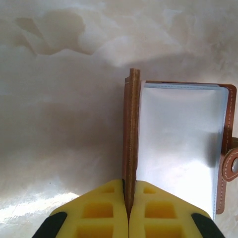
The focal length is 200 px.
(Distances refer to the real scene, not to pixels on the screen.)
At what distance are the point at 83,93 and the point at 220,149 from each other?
0.102 metres

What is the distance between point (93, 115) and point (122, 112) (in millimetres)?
24

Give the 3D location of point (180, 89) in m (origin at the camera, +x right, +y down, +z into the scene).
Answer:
(0.041, -0.019, 0.128)

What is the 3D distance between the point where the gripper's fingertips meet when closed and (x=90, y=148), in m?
0.055

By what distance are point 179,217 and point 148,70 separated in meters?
0.120

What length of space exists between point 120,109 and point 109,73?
0.090 feet

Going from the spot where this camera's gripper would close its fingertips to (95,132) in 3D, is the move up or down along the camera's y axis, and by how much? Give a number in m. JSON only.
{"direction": "up", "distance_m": 0.026}

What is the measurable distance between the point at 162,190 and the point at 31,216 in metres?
0.094

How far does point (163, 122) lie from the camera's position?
128mm

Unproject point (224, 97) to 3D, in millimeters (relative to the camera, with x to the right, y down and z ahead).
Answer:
(72, -14, 129)

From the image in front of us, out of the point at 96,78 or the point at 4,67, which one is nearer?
the point at 4,67

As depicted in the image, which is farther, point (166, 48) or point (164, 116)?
point (166, 48)

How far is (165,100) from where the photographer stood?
0.128 meters

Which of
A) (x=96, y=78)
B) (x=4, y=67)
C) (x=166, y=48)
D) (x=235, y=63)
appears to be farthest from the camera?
(x=235, y=63)

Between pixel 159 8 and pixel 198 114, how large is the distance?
0.305ft

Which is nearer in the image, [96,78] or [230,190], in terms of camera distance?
[96,78]

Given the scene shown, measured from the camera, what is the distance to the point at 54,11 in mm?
120

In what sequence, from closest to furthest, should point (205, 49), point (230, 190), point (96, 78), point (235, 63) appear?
point (96, 78)
point (205, 49)
point (235, 63)
point (230, 190)

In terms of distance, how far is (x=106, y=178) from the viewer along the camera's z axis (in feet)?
0.490

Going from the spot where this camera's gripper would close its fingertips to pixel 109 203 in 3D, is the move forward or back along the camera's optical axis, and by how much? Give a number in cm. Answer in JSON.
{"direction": "back", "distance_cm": 2.3}

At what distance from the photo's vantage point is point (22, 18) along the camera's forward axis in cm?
11.3

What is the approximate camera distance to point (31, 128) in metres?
0.121

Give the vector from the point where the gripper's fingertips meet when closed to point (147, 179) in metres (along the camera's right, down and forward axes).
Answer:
(0.014, 0.006, 0.036)

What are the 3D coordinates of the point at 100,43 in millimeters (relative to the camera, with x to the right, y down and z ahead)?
(-12, -52, 136)

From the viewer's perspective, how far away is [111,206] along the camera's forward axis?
2.75 inches

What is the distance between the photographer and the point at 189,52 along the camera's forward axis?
0.177m

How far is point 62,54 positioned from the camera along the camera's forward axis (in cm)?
12.5
